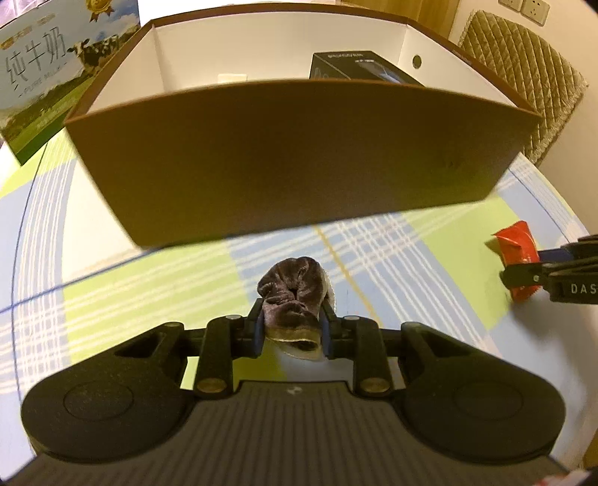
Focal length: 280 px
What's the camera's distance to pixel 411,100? around 12.7 centimeters
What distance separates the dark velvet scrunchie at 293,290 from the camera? around 14.1 centimeters
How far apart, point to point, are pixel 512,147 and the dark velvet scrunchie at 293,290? around 22.1 centimeters
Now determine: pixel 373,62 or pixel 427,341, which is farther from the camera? pixel 373,62
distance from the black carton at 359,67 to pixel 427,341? around 24.2 centimeters
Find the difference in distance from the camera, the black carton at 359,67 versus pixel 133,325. around 6.4 centimeters
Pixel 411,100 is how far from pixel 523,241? around 16.5 centimeters
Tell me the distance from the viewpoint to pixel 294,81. around 10.9 centimeters
